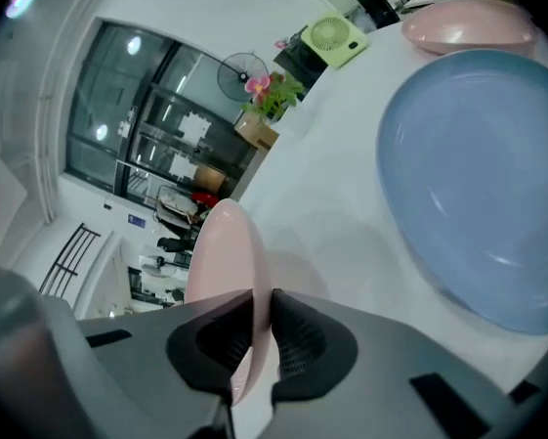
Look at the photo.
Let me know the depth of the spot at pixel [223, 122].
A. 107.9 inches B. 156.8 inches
A. 107.9 inches
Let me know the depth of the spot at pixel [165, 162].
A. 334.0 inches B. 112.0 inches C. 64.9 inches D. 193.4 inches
B. 112.0 inches
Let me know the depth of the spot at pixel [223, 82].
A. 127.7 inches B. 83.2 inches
B. 83.2 inches
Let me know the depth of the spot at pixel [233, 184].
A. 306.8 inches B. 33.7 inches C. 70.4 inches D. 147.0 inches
D. 147.0 inches
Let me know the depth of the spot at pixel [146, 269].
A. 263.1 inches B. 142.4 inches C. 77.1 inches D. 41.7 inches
B. 142.4 inches
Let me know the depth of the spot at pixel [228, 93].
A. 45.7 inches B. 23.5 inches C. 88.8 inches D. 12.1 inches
C. 88.8 inches
